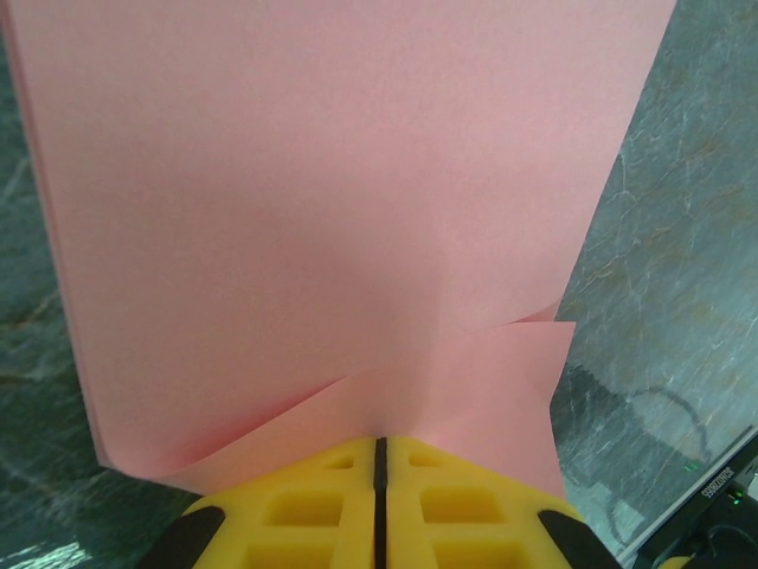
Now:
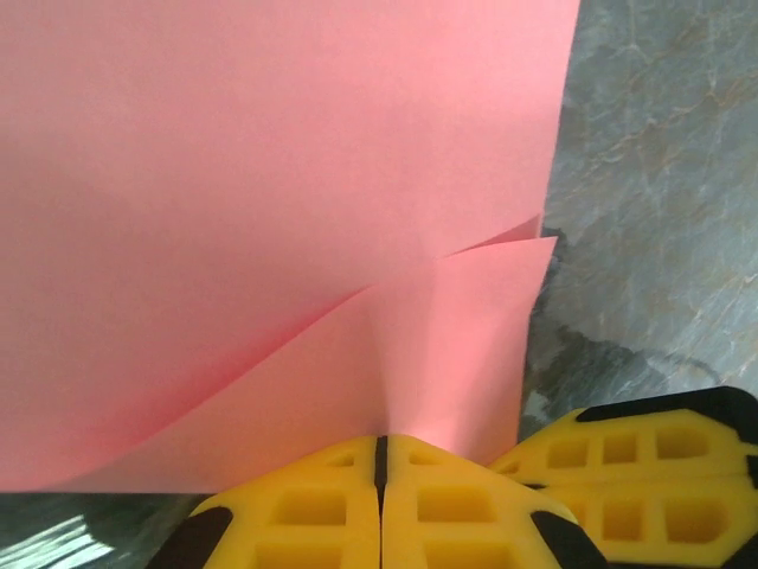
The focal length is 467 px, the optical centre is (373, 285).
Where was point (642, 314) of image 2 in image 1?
[622, 387]
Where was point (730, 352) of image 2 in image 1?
[697, 407]
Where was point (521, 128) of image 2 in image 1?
[532, 266]
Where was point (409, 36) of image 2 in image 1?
[453, 218]
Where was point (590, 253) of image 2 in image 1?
[581, 347]
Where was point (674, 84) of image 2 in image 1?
[656, 212]
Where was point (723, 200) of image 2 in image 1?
[694, 289]
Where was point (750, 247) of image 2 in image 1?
[717, 321]
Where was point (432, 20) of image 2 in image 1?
[472, 204]
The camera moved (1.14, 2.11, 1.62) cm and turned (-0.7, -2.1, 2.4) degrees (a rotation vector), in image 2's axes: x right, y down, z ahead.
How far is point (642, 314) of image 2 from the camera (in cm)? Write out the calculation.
Match in image 1: (622, 387)
Lens distortion: small
Corrected for the turn = (622, 387) rotated by (0.7, 2.1, -2.4) degrees = (648, 372)
Parallax in y = 372 − 314 = 58 px
Pixels from centre = 372 − 285 = 87 px
Depth = (focal length × move down − pixels from centre × move ahead) ÷ parallax = (467 × 2.11 − 87 × 1.62) ÷ 58 = (985.37 − 140.94) ÷ 58 = 844.43 ÷ 58 = 14.6 cm
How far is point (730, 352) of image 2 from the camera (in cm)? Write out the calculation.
Match in image 1: (697, 407)
Lens distortion: small
Corrected for the turn = (697, 407) rotated by (0.7, 2.1, -2.4) degrees = (727, 390)
Parallax in y = 390 − 352 = 38 px
Pixels from centre = 390 − 285 = 105 px
Depth = (focal length × move down − pixels from centre × move ahead) ÷ parallax = (467 × 2.11 − 105 × 1.62) ÷ 38 = (985.37 − 170.1) ÷ 38 = 815.27 ÷ 38 = 21.5 cm
